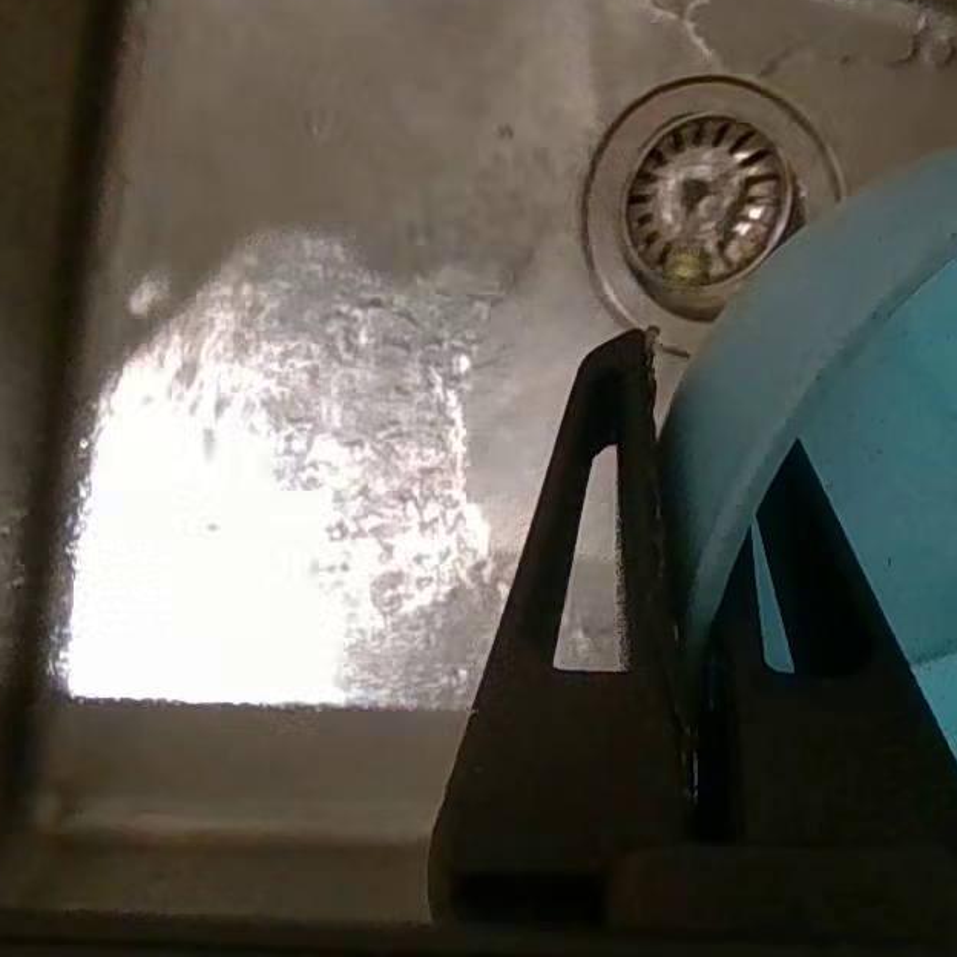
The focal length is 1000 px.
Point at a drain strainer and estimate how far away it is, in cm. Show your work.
Location: (710, 180)
Edge pixels: (602, 290), (782, 101)
Span in pixels = sqrt((782 - 602)**2 + (290 - 101)**2) = 261 px
Physical span ~ 10.8 cm
Depth = focal length * physical span / span in pixels = 1000 * 10.8 / 261 = 41.4 cm
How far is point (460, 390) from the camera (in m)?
0.38
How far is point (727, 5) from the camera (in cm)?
39.4
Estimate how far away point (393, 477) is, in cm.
37.4
